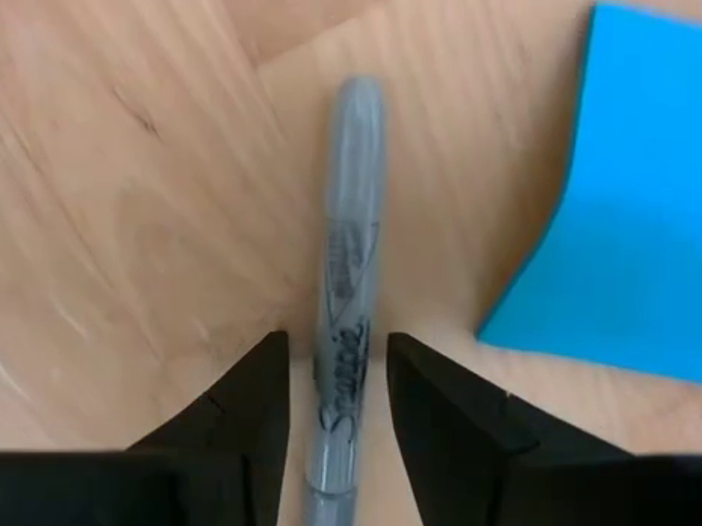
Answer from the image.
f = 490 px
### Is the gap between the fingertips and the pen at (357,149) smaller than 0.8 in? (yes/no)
No

